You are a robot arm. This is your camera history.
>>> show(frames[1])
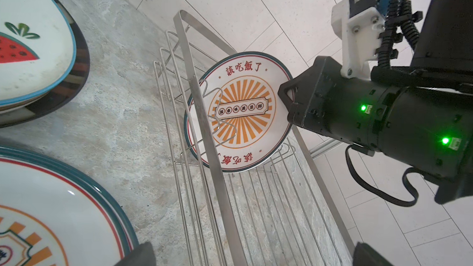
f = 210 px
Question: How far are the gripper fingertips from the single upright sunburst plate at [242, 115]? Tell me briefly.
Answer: 9.2 in.

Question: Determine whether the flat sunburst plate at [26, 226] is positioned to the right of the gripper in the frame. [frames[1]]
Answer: No

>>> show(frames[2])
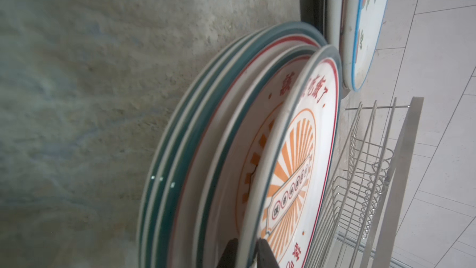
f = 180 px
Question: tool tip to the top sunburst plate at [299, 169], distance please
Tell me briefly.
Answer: My estimate: 3.0 in.

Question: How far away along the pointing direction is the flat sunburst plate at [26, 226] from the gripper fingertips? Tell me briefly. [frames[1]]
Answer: About 1.7 in along the axis.

